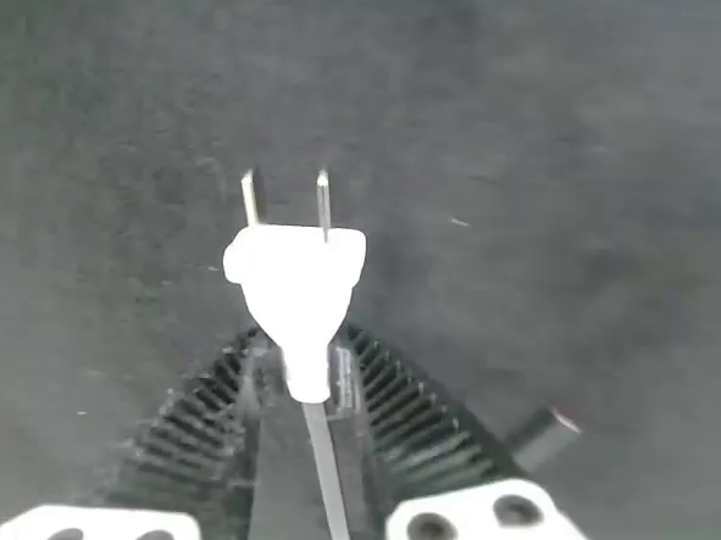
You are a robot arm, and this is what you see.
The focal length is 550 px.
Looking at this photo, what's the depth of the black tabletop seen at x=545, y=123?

approx. 12.0 centimeters

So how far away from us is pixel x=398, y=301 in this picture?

approx. 14.5 centimeters

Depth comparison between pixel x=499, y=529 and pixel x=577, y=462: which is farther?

pixel x=577, y=462

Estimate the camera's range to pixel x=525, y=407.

approx. 15.3 centimeters

